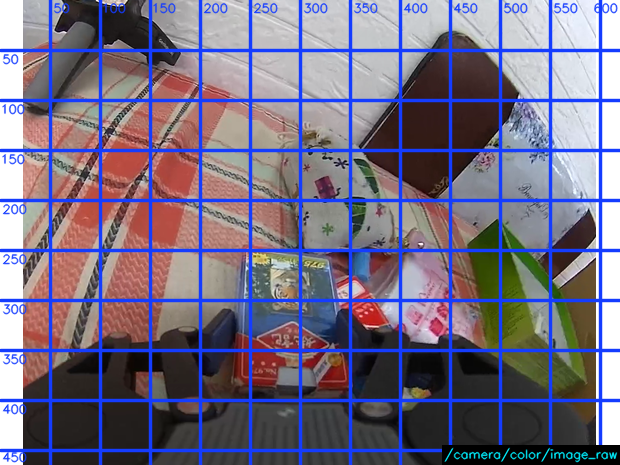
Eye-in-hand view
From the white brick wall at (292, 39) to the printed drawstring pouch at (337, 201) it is 25 centimetres.
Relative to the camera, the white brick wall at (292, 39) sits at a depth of 34 centimetres.
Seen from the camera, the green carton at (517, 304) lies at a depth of 30 centimetres.
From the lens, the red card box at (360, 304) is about 20 centimetres away.
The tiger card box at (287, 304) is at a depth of 16 centimetres.
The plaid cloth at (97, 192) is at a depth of 17 centimetres.
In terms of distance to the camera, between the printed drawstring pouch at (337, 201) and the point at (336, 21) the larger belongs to the point at (336, 21).
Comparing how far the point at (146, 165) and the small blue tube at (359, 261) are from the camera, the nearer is the point at (146, 165).
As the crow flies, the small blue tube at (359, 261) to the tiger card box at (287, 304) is 11 centimetres.
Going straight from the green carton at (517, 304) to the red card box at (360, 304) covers 24 centimetres.
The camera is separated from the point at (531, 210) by 55 centimetres.
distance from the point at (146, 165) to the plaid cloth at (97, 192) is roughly 5 centimetres
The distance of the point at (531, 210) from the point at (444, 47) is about 42 centimetres.
